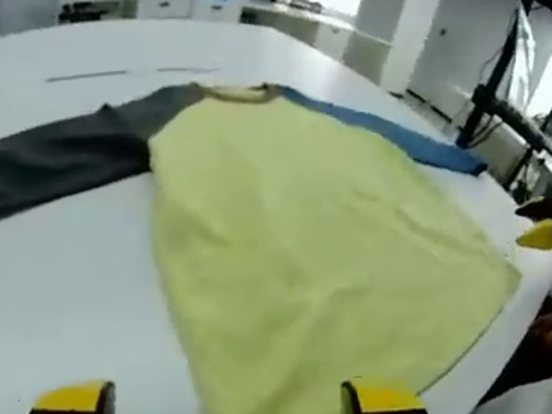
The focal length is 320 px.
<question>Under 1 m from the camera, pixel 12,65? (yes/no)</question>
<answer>Yes</answer>
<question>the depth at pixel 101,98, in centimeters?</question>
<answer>~34.5 cm</answer>
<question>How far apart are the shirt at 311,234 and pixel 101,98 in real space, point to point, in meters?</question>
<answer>~0.306 m</answer>
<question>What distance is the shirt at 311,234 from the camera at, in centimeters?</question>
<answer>~24.5 cm</answer>
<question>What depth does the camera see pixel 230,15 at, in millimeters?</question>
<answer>~2156 mm</answer>
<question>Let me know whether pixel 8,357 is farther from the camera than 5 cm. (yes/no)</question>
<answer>Yes</answer>
